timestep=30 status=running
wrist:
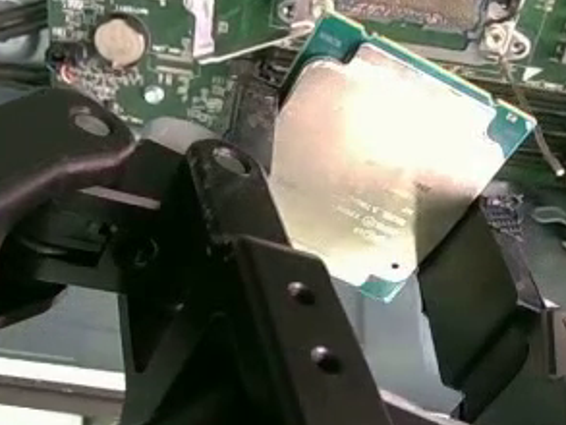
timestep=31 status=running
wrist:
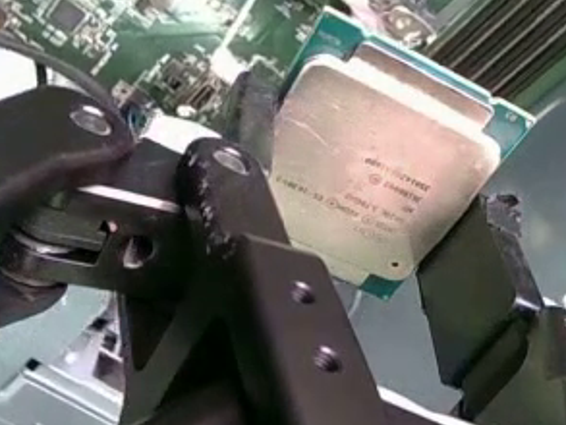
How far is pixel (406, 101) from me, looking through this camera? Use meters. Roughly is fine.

0.14

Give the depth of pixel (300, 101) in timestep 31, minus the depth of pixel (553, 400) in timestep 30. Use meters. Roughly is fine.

0.04

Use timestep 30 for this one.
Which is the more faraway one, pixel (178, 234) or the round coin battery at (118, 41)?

round coin battery at (118, 41)

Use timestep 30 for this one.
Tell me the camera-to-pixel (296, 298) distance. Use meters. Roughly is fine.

0.09

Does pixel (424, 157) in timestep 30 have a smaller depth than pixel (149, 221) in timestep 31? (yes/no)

No.

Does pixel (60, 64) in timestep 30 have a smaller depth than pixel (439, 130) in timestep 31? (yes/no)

No.

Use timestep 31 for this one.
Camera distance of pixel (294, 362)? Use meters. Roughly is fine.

0.08

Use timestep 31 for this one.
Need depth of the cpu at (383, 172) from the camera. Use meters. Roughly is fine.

0.15

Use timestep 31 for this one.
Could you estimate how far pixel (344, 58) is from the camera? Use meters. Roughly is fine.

0.14

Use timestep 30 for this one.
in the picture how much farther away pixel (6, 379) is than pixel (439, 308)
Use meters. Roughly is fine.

0.07

